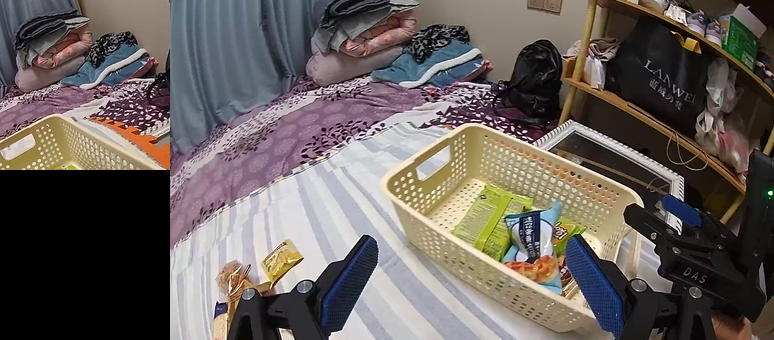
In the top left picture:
Is distance camera to the basket at <137, 165> smaller than 0.14 m?
[1] No [2] Yes

[1]

How much further from the camera does the spot at <129, 48> appear to be than the spot at <128, 89>?
[1] 0.06 m [2] 0.12 m [3] 0.53 m [4] 0.25 m

[4]

Depth reading at the spot at <28, 50>?
[1] 1.34 m [2] 2.03 m

[1]

Which one is more distant from the lens: the spot at <160, 18> or the spot at <67, 48>?
[1] the spot at <160, 18> [2] the spot at <67, 48>

[2]

